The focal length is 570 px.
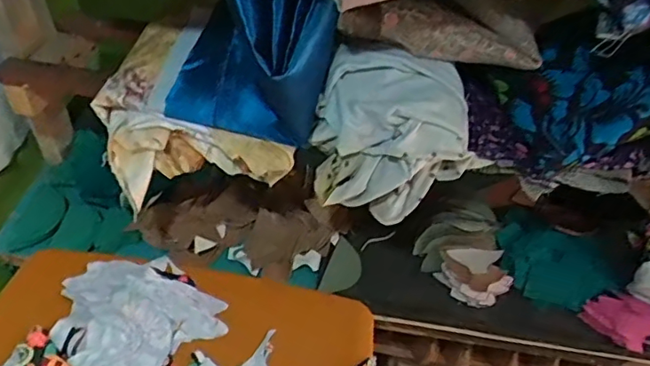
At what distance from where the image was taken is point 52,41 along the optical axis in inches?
34.22

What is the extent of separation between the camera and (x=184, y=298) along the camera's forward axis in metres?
0.720

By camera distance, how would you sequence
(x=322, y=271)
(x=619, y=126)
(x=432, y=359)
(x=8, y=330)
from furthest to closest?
(x=432, y=359) > (x=322, y=271) > (x=8, y=330) > (x=619, y=126)

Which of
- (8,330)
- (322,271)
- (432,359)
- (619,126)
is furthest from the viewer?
(432,359)

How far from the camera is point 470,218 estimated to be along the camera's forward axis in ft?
2.926

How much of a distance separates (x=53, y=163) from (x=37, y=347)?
0.438 metres

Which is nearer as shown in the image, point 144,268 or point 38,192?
point 144,268

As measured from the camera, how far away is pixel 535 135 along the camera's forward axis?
2.176 feet

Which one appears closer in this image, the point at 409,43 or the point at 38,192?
the point at 409,43

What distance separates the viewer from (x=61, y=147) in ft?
3.229

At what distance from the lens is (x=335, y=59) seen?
696mm

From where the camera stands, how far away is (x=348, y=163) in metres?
0.696

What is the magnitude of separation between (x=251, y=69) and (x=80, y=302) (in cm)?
35.7

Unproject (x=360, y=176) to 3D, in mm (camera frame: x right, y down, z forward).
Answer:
(44, -8, 697)

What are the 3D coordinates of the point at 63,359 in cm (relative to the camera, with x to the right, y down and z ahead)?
(-29.8, 20.1, 65.0)

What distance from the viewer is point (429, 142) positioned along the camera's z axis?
2.156 feet

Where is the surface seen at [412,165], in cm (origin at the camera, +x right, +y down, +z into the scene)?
(10.2, -2.0, 66.6)

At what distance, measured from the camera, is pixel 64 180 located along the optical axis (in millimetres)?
970

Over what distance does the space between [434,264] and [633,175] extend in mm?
305

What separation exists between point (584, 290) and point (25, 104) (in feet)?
2.824

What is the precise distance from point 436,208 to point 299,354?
0.311 m

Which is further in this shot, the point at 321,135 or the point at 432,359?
the point at 432,359

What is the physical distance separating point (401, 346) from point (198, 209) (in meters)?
0.441
